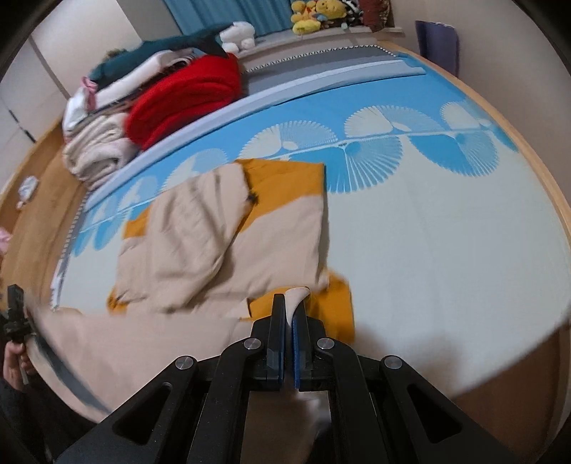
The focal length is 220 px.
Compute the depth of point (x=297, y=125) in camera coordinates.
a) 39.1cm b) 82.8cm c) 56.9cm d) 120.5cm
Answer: c) 56.9cm
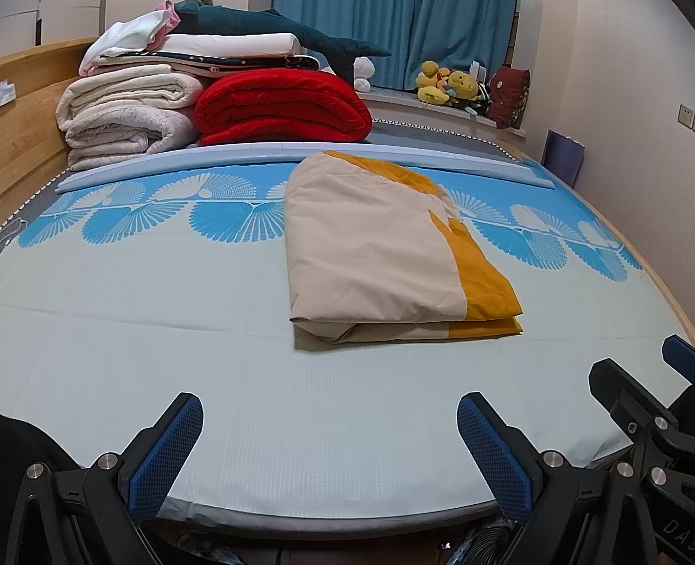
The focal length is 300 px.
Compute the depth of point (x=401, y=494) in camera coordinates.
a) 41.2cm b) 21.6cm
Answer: b) 21.6cm
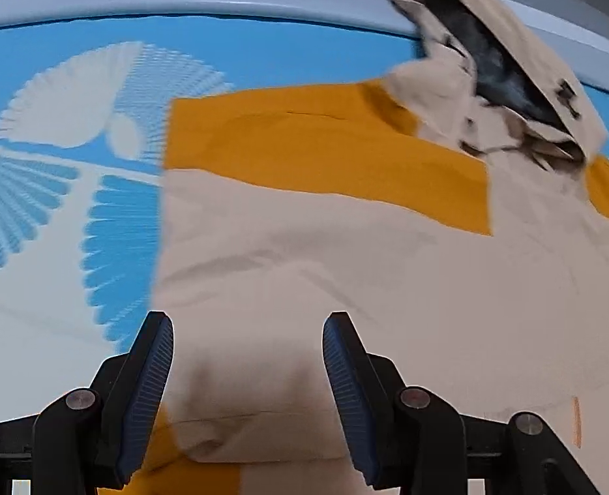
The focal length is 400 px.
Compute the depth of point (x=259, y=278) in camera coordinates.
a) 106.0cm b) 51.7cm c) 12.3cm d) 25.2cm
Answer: d) 25.2cm
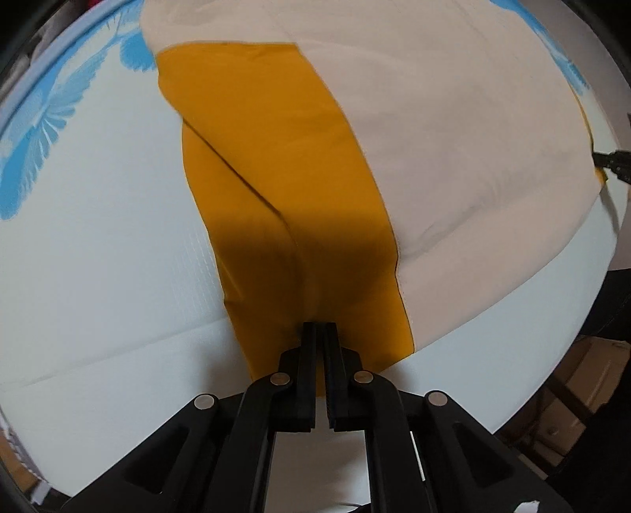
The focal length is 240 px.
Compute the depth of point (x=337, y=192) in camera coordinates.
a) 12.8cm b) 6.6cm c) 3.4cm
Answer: a) 12.8cm
